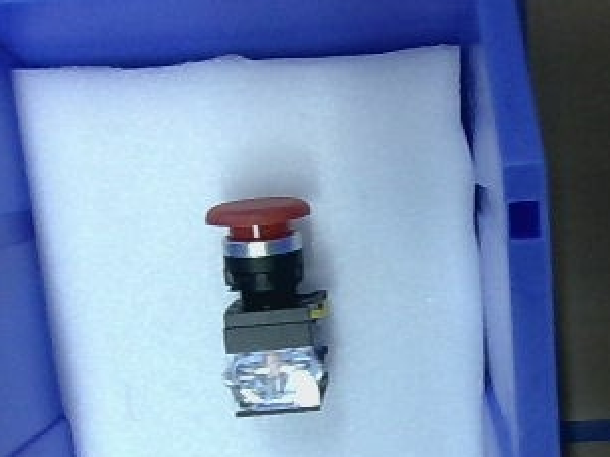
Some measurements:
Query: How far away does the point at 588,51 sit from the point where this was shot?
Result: About 37.5 centimetres
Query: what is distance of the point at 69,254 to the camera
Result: About 37.8 centimetres
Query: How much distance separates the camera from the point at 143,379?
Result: About 38.0 centimetres
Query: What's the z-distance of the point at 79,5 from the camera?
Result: About 33.7 centimetres
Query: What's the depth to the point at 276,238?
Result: About 33.9 centimetres
